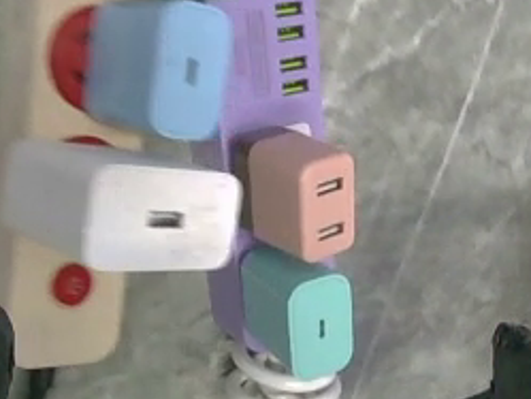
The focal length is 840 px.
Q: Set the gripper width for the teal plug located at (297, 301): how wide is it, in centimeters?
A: 4.5
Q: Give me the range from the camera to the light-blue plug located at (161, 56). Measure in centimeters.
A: 25.6
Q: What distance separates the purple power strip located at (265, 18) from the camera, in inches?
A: 13.0
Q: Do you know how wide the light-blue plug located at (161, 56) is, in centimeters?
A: 4.7
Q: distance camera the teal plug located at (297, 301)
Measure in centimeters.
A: 31.0
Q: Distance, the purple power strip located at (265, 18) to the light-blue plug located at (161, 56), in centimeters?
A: 8.6
